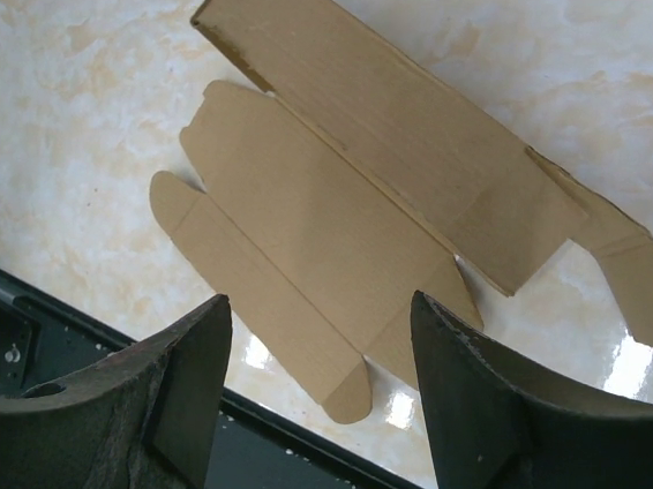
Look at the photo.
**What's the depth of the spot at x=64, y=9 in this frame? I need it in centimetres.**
42.6 centimetres

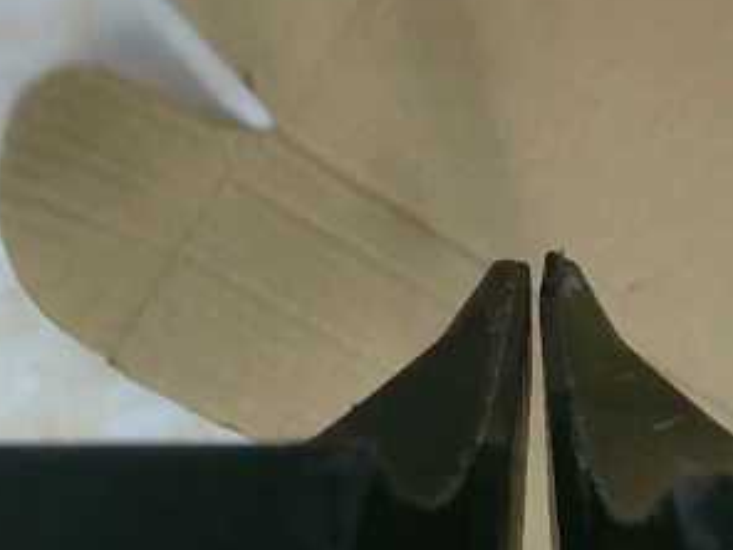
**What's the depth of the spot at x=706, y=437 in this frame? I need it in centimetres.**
8.2 centimetres

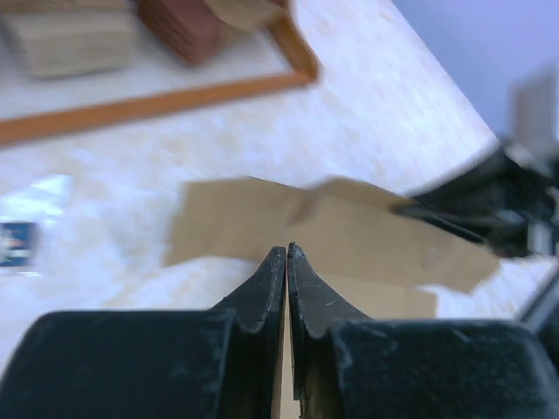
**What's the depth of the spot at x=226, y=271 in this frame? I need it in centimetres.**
34.1 centimetres

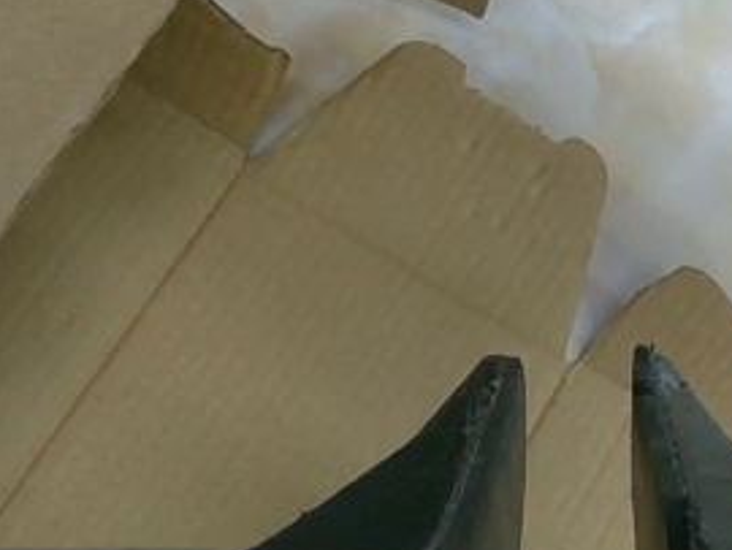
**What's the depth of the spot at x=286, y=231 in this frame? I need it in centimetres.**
25.9 centimetres

